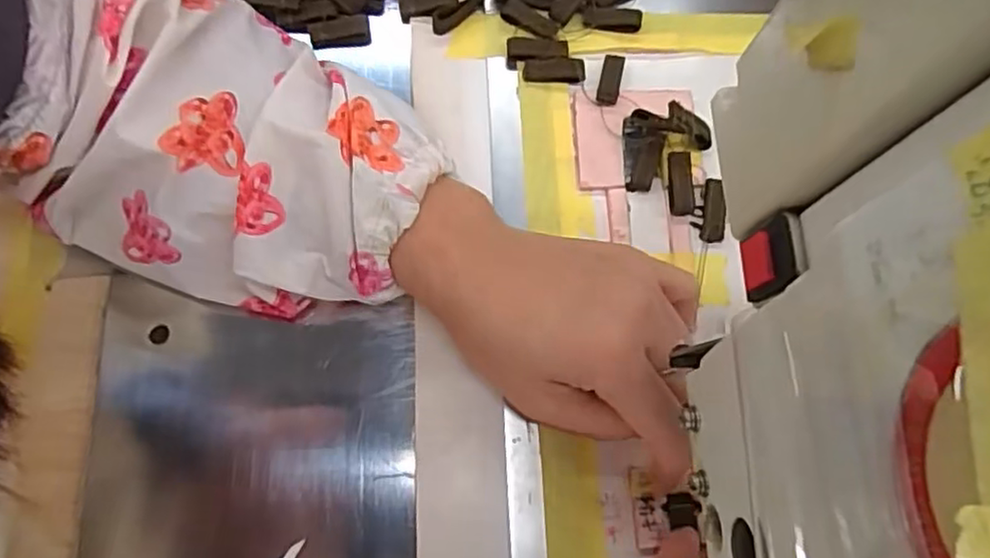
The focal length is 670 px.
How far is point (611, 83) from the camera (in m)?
0.320
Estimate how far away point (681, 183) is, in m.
0.307
